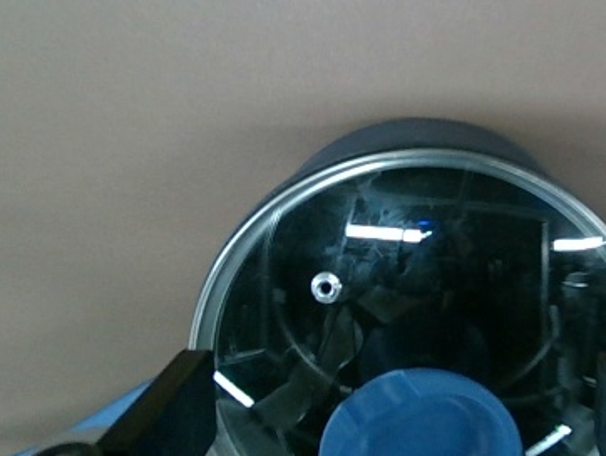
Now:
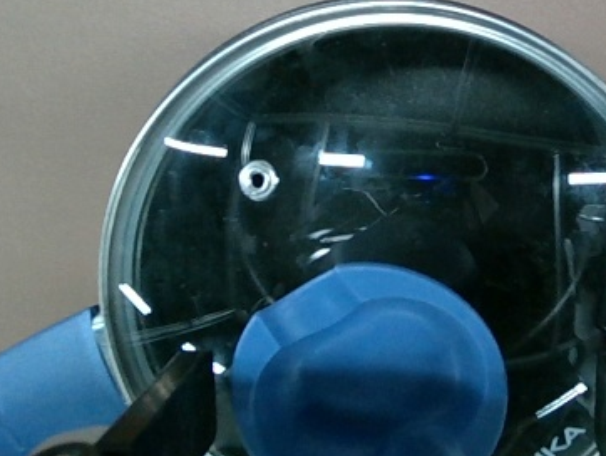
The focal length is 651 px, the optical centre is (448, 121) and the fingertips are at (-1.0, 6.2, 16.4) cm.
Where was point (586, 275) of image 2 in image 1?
[569, 334]
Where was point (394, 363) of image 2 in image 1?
[436, 436]
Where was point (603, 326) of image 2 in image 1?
[583, 376]
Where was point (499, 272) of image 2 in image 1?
[495, 325]
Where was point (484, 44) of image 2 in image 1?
[476, 172]
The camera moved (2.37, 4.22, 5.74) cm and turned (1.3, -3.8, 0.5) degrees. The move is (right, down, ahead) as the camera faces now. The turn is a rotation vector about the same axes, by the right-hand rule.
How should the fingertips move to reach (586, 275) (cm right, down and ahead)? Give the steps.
In image 1: (569, 334)
Lens distortion: small
Without the rotation = (569, 334) rotated by (-1.3, 3.8, -0.5) degrees = (617, 353)
Parallax in y = 353 - 275 = 78 px
Pixels from centre = 353 - 121 = 232 px
Depth = (focal length × move down - pixels from centre × move ahead) / parallax = (651 × 4.22 - 232 × 5.74) / 78 = (2747.22 - 1331.68) / 78 = 1415.54 / 78 = 18.1 cm
Right of the camera = (x - centre x) × depth / focal length = (586 - 448) × 18.1 / 651 = 3.8 cm
Down from the camera = (y - centre y) × depth / focal length = (275 - 121) × 18.1 / 651 = 4.3 cm
Offset = (right, down, depth) - fingertips = (3.8, 4.3, 18.1) - (-1.0, 6.2, 16.4) = (4.8, -1.9, 1.7) cm
Would closing now pinch that exact spot? no
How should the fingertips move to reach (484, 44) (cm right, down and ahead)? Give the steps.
In image 1: (476, 172)
Lens distortion: small
Without the rotation = (476, 172) rotated by (-1.3, 3.8, -0.5) degrees = (520, 187)
Parallax in y = 187 - 44 = 143 px
Pixels from centre = 187 - 121 = 66 px
Depth = (focal length × move down - pixels from centre × move ahead) / parallax = (651 × 4.22 - 66 × 5.74) / 143 = (2747.22 - 378.84) / 143 = 2368.38 / 143 = 16.6 cm
Right of the camera = (x - centre x) × depth / focal length = (484 - 448) × 16.6 / 651 = 0.9 cm
Down from the camera = (y - centre y) × depth / focal length = (44 - 121) × 16.6 / 651 = -2.0 cm
Offset = (right, down, depth) - fingertips = (0.9, -2.0, 16.6) - (-1.0, 6.2, 16.4) = (1.9, -8.2, 0.2) cm
Would closing now pinch that exact spot? no
